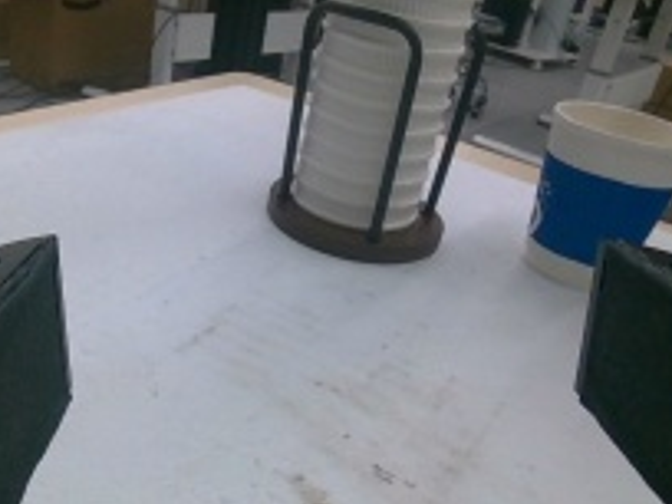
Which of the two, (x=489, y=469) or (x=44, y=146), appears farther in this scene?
(x=44, y=146)

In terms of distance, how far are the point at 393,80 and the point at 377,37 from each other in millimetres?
23

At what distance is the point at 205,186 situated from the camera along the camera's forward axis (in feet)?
1.49

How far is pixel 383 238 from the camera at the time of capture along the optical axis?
0.41 metres

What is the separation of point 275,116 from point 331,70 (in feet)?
0.77

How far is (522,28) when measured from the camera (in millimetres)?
4712

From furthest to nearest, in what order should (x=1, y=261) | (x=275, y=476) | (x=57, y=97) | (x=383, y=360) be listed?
1. (x=57, y=97)
2. (x=383, y=360)
3. (x=275, y=476)
4. (x=1, y=261)

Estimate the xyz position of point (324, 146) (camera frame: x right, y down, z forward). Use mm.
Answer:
(-8, -58, 401)

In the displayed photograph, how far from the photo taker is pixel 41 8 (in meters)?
2.41

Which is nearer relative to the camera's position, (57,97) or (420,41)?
(420,41)

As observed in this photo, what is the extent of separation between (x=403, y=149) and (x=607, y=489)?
196 mm

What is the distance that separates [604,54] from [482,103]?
0.99 meters

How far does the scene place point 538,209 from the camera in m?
0.43

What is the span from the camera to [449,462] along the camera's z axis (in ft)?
0.88

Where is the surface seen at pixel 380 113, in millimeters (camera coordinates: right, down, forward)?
(22, -72, 382)

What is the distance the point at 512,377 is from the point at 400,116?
140 mm

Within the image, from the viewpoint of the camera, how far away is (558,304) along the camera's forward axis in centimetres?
40.7

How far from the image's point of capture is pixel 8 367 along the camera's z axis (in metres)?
0.08

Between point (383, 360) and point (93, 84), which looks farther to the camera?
point (93, 84)

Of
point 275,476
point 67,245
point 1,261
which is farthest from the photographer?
point 67,245

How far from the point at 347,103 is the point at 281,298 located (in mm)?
112

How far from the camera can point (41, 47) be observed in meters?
2.47

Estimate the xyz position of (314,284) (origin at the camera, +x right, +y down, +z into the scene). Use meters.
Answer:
(-0.012, 0.017, 0.370)
